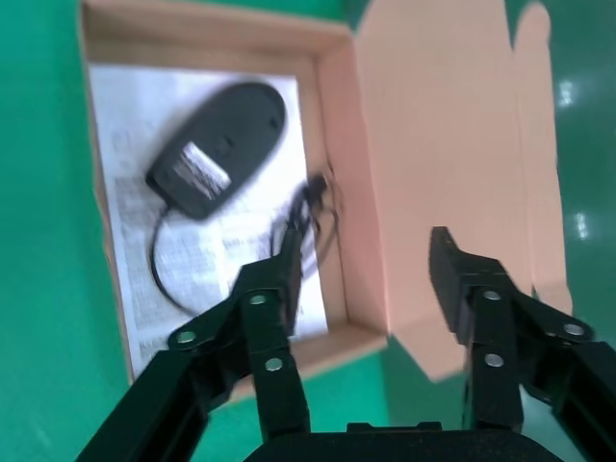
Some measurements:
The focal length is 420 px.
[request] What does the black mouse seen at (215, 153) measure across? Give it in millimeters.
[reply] approximately 57 millimeters
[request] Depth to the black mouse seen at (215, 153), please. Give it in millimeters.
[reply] approximately 292 millimeters
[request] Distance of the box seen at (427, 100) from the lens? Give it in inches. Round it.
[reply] approximately 13 inches
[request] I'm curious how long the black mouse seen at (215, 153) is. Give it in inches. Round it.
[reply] approximately 5 inches
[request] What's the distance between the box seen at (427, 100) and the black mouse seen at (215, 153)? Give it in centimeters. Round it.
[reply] approximately 17 centimeters
